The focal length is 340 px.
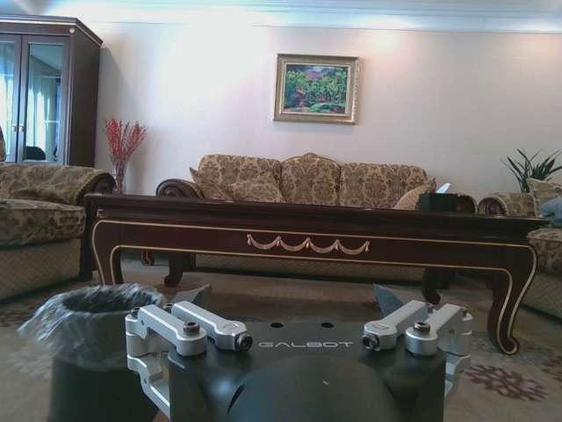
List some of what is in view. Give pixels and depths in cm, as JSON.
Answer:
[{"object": "gold scroll ornament", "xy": [307, 243], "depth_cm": 134.3}]

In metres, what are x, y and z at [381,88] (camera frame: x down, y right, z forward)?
(-1.242, 1.033, 3.414)

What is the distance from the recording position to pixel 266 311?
1.631m

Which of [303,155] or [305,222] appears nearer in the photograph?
[305,222]

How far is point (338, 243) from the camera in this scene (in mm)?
1338

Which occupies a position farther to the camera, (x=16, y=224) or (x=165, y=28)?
(x=165, y=28)

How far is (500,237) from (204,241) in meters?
1.148

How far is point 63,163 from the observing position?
305.8 centimetres

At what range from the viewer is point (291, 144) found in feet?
11.359

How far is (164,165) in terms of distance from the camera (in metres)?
3.509

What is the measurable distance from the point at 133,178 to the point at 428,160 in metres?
2.977

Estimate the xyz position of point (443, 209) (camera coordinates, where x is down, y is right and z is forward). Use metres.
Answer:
(-0.015, 0.716, 1.479)

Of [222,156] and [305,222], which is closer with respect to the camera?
[305,222]

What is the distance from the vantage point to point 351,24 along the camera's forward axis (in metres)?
3.414

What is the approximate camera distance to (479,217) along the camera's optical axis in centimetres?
127.2

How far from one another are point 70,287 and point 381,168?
8.401 ft

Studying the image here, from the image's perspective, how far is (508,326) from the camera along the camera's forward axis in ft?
4.284

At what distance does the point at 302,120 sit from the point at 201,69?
1151 millimetres
